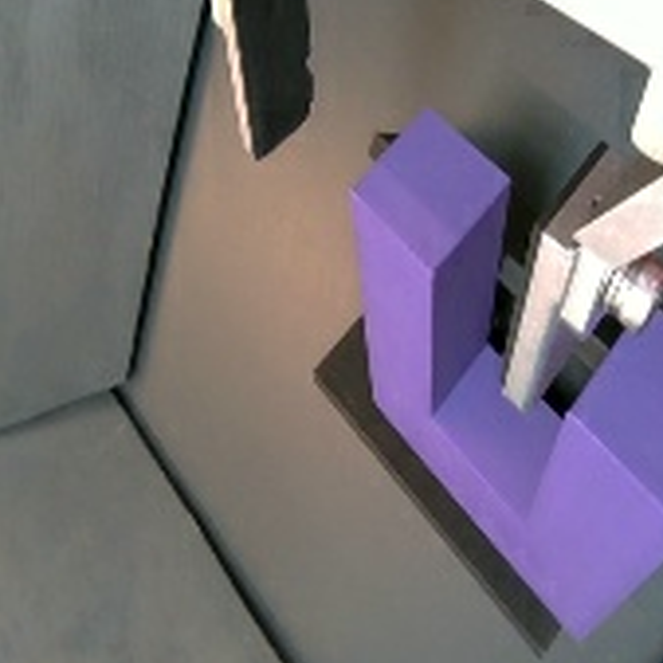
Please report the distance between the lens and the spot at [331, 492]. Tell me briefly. The spot at [331, 492] sits 12.2 in from the camera.
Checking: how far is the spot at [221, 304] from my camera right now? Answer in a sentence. The distance between the camera and the spot at [221, 304] comes out to 13.6 in.
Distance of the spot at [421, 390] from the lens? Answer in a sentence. The spot at [421, 390] appears at a camera distance of 7.7 in.
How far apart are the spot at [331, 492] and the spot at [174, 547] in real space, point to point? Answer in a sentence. The distance from the spot at [331, 492] to the spot at [174, 547] is 4.8 in.
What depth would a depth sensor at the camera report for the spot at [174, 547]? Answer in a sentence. Seen from the camera, the spot at [174, 547] lies at a depth of 14.8 in.
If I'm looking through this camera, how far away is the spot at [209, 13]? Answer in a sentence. The estimated depth of the spot at [209, 13] from the camera is 12.7 in.
